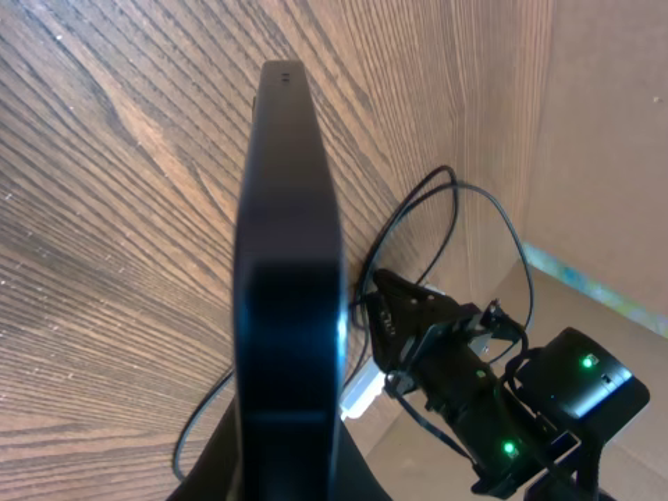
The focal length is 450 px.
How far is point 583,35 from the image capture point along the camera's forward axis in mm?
487

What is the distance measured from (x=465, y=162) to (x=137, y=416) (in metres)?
0.406

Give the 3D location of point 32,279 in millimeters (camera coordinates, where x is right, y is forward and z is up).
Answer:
(-139, 195, -13)

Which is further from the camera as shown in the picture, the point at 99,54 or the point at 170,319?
the point at 170,319

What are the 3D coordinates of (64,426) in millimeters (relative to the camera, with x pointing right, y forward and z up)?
(-162, 256, -106)

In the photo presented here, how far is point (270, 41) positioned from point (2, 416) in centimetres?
24.1

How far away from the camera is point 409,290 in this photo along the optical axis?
44.7 centimetres

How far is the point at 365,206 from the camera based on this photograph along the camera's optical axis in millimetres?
393

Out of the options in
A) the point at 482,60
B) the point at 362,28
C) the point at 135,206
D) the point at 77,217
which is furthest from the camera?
the point at 482,60

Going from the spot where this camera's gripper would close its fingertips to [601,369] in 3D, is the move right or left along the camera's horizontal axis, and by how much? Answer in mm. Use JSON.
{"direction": "right", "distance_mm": 200}

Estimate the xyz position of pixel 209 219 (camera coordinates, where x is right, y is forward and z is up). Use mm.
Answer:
(-74, 261, 18)

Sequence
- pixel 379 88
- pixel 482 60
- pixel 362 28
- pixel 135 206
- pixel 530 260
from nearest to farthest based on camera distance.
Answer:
1. pixel 135 206
2. pixel 362 28
3. pixel 379 88
4. pixel 482 60
5. pixel 530 260

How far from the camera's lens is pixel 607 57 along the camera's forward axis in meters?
0.493

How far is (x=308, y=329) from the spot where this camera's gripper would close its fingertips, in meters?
0.049

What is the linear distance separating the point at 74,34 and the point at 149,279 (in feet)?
0.435

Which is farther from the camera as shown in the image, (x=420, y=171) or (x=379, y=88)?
(x=420, y=171)

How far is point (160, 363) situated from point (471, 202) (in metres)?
0.436

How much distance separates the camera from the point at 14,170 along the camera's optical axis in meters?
0.167

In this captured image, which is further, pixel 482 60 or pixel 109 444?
pixel 482 60

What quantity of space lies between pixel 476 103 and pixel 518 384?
10.31 inches

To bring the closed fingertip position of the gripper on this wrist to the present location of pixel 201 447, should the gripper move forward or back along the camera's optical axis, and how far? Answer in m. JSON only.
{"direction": "back", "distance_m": 0.030}

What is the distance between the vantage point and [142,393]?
0.296 m

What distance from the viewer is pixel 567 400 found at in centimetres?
33.8

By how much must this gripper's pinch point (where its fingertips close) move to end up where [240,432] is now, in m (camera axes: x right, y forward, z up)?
(-0.002, -0.035, 0.009)

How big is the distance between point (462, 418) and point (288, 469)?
33.8cm

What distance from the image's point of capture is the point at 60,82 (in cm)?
16.4

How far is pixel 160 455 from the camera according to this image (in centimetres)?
35.2
